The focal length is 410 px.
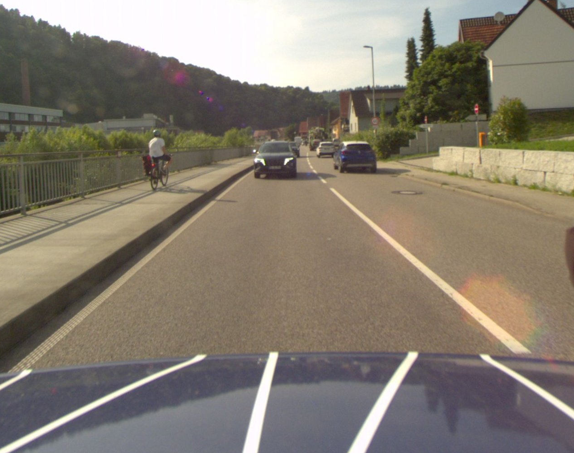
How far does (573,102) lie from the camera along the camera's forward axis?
26.3 metres

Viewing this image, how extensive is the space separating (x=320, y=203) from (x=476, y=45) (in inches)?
987

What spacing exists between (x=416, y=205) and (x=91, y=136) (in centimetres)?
6063

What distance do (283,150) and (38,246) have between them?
14.9 metres

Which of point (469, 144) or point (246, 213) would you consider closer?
point (246, 213)

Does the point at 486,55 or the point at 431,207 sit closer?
the point at 431,207

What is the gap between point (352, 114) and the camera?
219ft

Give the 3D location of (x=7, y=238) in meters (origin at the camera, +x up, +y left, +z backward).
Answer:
(-0.18, 4.62, -6.80)

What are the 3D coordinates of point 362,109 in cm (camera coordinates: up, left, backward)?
(1782, -1145, -6096)

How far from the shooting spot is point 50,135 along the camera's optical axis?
5256cm

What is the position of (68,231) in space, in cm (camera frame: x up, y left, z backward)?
(-6, 390, -735)

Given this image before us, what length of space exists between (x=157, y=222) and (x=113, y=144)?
7043 centimetres

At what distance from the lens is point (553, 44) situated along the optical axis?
84.1ft

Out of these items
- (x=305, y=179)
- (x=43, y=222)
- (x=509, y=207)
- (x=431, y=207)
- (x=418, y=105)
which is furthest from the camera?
(x=418, y=105)

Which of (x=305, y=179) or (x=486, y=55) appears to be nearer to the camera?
(x=305, y=179)

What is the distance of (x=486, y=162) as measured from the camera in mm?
13678

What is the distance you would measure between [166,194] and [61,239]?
5.57 m

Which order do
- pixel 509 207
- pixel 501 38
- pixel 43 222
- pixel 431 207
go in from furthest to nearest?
pixel 501 38 > pixel 431 207 > pixel 509 207 > pixel 43 222

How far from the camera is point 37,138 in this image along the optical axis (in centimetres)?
5174

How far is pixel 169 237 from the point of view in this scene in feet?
24.9

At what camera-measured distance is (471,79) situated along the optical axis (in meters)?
28.1

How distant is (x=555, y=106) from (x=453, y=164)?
16.0 metres

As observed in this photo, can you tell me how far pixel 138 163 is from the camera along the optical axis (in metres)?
14.5
